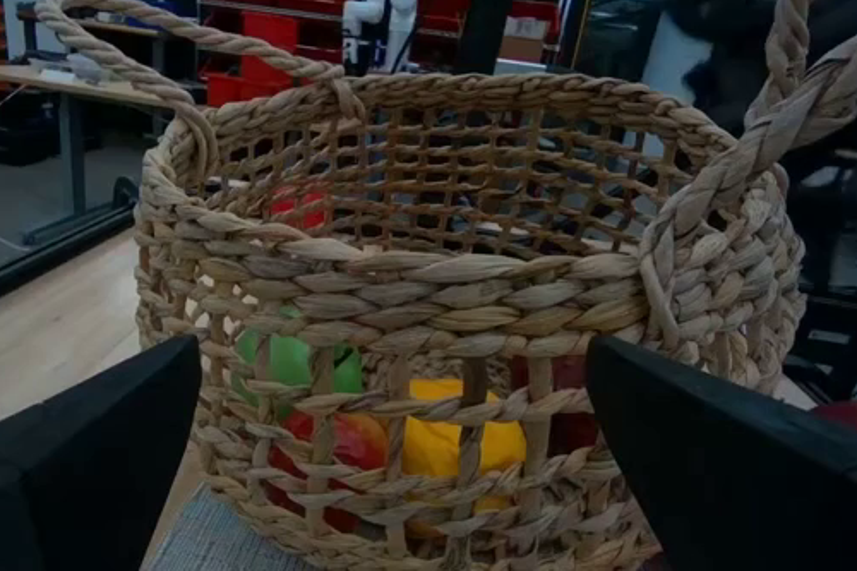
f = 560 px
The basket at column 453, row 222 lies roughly 0.30 meters from the fingertips.
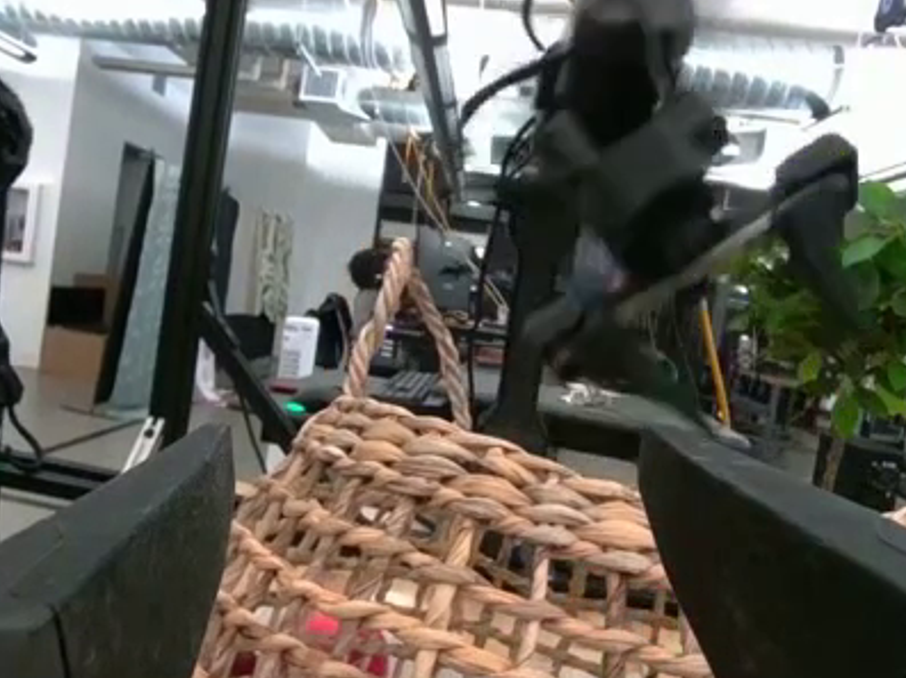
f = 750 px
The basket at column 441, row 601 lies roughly 0.12 meters from the fingertips.
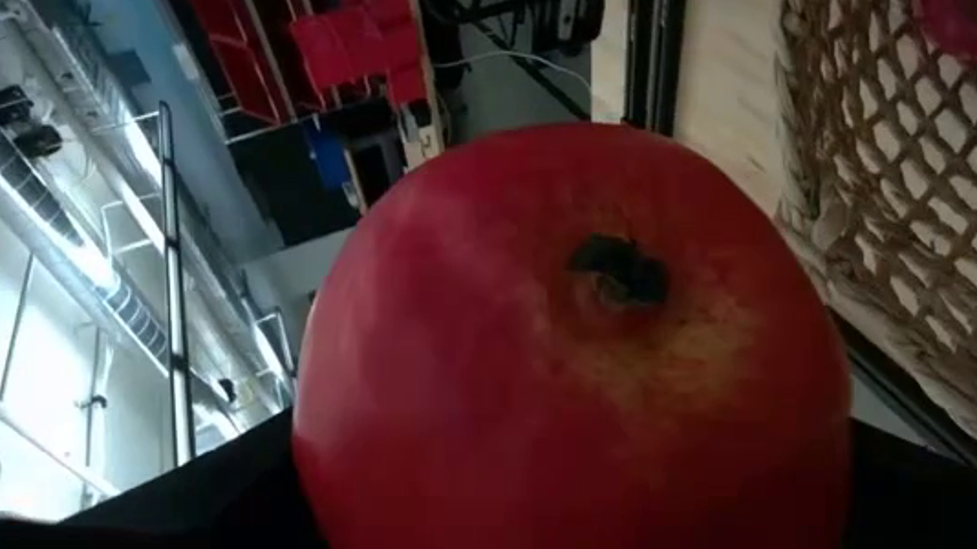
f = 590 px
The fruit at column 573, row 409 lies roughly 0.05 meters from the fingertips.
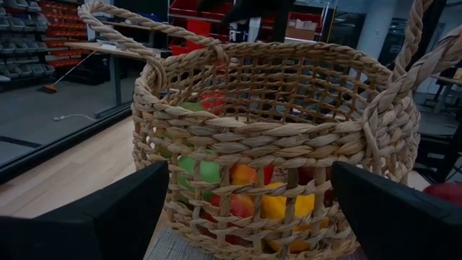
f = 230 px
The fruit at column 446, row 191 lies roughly 0.40 meters from the fingertips.
